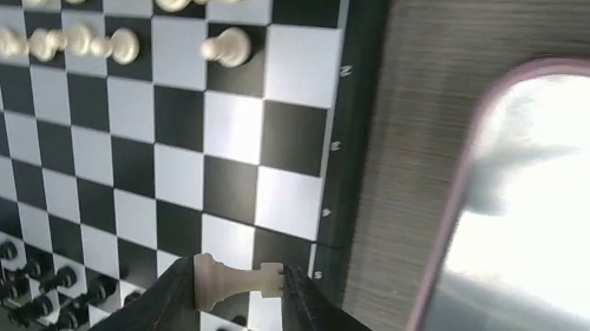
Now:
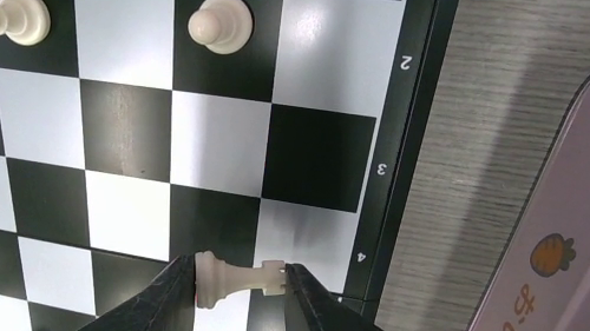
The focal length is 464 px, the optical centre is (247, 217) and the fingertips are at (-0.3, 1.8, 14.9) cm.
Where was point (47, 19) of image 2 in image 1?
[137, 47]
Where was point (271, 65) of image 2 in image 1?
[263, 74]
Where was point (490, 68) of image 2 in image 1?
[418, 76]
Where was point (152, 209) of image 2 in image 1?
[193, 171]
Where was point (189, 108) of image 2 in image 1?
[214, 103]
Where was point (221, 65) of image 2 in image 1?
[233, 74]
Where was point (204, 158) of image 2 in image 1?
[224, 137]
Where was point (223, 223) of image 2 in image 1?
[235, 183]
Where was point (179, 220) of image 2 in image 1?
[209, 180]
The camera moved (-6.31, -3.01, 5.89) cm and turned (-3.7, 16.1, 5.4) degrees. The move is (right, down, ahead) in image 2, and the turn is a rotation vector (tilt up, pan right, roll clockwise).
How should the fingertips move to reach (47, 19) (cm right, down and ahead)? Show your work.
Match in image 1: (137, 47)
Lens distortion: small
Corrected for the turn = (137, 47) rotated by (3.7, -16.1, -5.4) degrees = (-41, 8)
Parallax in x = -41 - 47 = -88 px
Pixels from centre = -41 - 247 = -288 px
Depth = (focal length × move right - pixels from centre × move ahead) / parallax = (464 × (-6.31) - (-288) × 5.89) / (-88) = (-2927.84 - (-1696.32)) / (-88) = -1231.52 / (-88) = 14.0 cm
Right of the camera = (x - centre x) × depth / focal length = (47 - 247) × 14.0 / 464 = -6.0 cm
Down from the camera = (y - centre y) × depth / focal length = (19 - 217) × 14.0 / 464 = -6.0 cm
Offset = (right, down, depth) - fingertips = (-6.0, -6.0, 14.0) - (-0.3, 1.8, 14.9) = (-5.7, -7.8, -0.9) cm
Between the fingers? no
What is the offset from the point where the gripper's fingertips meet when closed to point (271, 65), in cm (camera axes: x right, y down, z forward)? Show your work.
Match in image 1: (263, 74)
Lens distortion: small
Corrected for the turn = (263, 74) rotated by (3.7, -16.1, -5.4) degrees = (113, 40)
Parallax in x = 113 - 271 = -158 px
Pixels from centre = 113 - 247 = -134 px
Depth = (focal length × move right - pixels from centre × move ahead) / parallax = (464 × (-6.31) - (-134) × 5.89) / (-158) = (-2927.84 - (-789.26)) / (-158) = -2138.58 / (-158) = 13.5 cm
Right of the camera = (x - centre x) × depth / focal length = (271 - 247) × 13.5 / 464 = 0.7 cm
Down from the camera = (y - centre y) × depth / focal length = (65 - 217) × 13.5 / 464 = -4.4 cm
Offset = (right, down, depth) - fingertips = (0.7, -4.4, 13.5) - (-0.3, 1.8, 14.9) = (1.0, -6.2, -1.4) cm
Between the fingers? no
